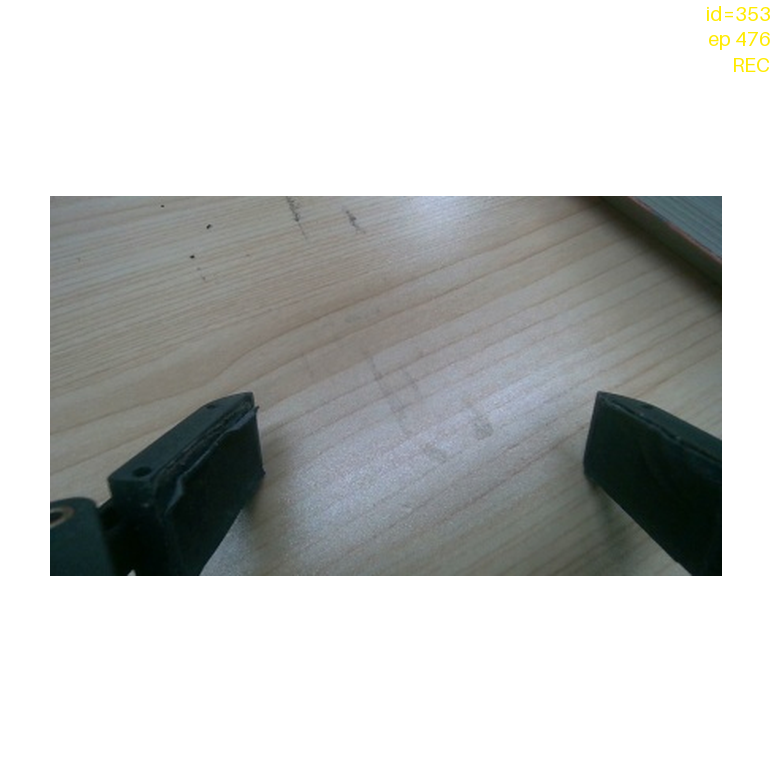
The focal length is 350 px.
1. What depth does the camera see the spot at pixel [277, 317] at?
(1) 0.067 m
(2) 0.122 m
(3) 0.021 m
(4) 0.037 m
2
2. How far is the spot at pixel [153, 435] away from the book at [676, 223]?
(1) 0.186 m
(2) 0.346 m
1
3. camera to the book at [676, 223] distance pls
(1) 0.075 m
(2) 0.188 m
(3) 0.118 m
3
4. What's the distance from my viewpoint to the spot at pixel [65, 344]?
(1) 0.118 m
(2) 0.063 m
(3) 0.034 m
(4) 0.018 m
1
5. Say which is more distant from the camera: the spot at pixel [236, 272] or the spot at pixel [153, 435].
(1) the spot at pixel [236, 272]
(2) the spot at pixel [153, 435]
1
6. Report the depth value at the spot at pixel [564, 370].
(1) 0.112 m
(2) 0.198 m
1
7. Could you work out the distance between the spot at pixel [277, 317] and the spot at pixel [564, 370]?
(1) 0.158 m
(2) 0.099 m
2
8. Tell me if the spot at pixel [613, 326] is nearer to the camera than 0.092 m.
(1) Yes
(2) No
2
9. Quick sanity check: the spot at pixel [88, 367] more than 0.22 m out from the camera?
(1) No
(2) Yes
1
